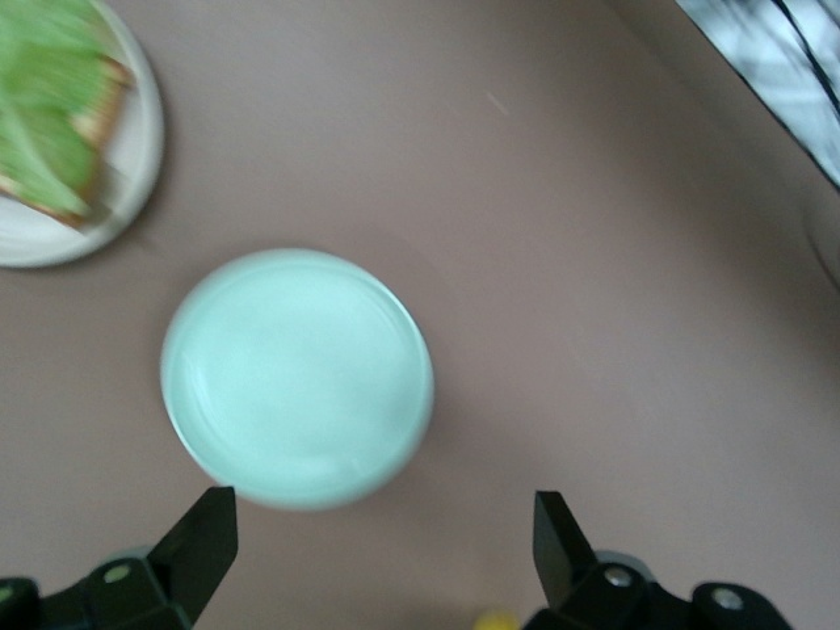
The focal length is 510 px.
- The mint-green plate at pixel 295,374 is where the lettuce at pixel 46,125 has to end up. Which way does it move, left or right?
= right
- Which vertical image direction should the gripper follow to line up with the lettuce at pixel 46,125?
= up
- Which way, up or down in the image, would the lettuce at pixel 46,125 have to slide to end up at the mint-green plate at pixel 295,374?
= down
- Along the gripper's pointing axis, does a displacement of 100 mm bring the fingertips beyond the plane level with the mint-green plate at pixel 295,374?
= no
